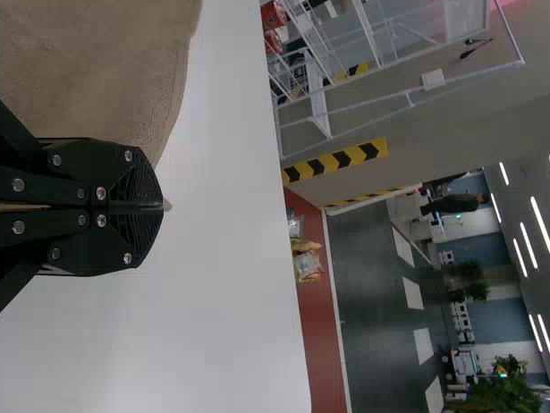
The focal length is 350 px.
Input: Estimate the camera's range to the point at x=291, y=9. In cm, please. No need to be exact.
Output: 168 centimeters
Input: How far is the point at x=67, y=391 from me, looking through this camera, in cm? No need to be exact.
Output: 25 centimeters
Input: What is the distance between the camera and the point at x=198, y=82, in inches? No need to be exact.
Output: 20 inches
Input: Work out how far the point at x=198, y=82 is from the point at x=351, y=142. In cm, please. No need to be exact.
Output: 198 centimeters
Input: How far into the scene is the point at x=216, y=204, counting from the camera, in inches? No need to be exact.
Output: 18 inches
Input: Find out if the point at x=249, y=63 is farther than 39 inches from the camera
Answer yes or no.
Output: No
